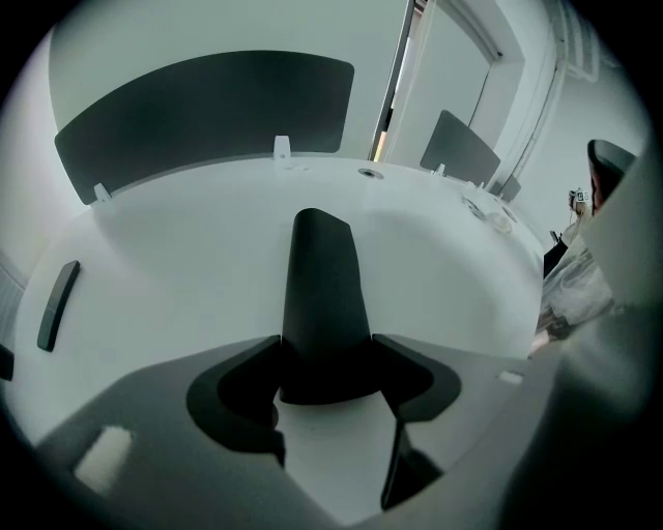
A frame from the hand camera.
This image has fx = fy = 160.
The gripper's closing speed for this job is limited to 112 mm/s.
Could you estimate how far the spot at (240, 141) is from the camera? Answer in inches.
10.9 in
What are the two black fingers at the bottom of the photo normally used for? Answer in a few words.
Gripping and holding objects
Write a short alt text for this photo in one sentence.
A gripper with black fingers reaches around a long dark object on a white table.
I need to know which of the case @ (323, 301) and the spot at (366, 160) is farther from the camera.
the spot at (366, 160)
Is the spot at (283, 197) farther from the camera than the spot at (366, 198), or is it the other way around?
the spot at (366, 198)
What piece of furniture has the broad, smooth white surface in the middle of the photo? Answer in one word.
Table
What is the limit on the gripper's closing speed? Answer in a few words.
112 mm/s
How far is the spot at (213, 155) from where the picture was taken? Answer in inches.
10.8 in
